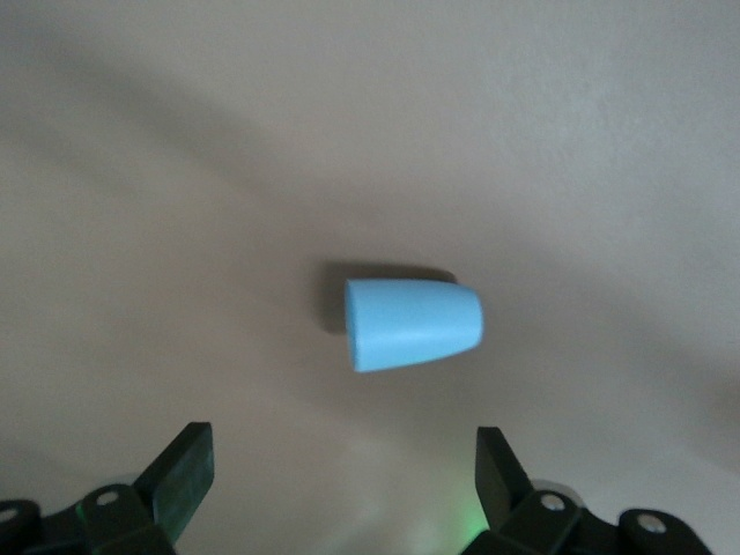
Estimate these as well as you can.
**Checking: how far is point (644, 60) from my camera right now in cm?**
Around 31.5 cm.

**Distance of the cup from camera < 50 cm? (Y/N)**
Y.

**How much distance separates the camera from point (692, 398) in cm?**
The camera is 49.9 cm from point (692, 398).

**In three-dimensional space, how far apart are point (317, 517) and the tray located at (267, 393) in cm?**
No tray in view, so I can't say.

